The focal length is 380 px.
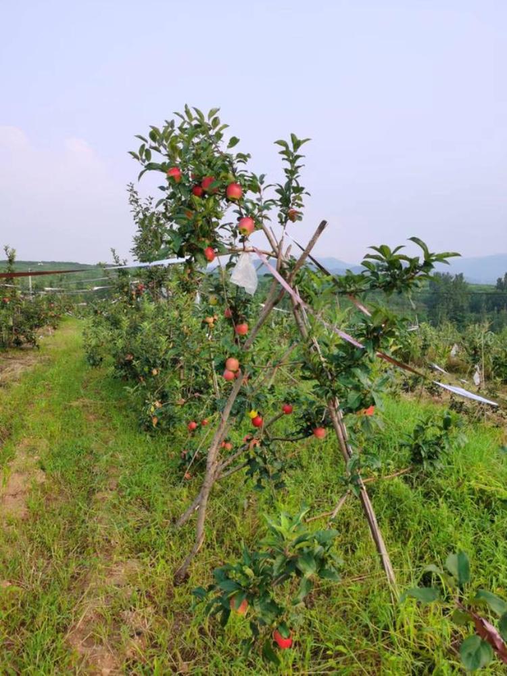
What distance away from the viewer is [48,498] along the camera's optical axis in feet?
7.86

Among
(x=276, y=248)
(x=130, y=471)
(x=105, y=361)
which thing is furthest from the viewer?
(x=105, y=361)

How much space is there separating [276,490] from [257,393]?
81 cm

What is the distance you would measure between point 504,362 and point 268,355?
3.15m

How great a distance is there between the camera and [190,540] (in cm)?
202

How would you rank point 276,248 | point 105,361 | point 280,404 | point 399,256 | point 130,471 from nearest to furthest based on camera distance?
point 399,256
point 276,248
point 280,404
point 130,471
point 105,361

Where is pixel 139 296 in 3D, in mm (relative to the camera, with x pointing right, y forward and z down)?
(-1652, 5578, -598)

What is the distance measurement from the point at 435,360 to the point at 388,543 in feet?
12.9

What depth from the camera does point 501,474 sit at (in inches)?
93.4

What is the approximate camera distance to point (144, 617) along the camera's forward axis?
1.61 m

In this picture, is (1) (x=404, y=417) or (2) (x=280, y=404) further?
(1) (x=404, y=417)

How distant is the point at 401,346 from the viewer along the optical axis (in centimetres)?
174

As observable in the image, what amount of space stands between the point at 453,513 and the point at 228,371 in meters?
1.53

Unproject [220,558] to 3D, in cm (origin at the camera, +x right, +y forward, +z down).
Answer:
(-16, 188, 107)

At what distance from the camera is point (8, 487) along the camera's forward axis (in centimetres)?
250

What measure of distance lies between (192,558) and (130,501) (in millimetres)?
745

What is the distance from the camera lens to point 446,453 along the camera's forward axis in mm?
2121

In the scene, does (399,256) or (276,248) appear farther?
(276,248)

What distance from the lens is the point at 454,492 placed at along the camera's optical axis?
7.35ft

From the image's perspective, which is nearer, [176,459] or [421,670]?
[421,670]

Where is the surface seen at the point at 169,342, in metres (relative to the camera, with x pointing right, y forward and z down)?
(-0.72, 3.30, 0.04)

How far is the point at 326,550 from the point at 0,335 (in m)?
7.06

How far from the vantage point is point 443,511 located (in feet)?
6.76
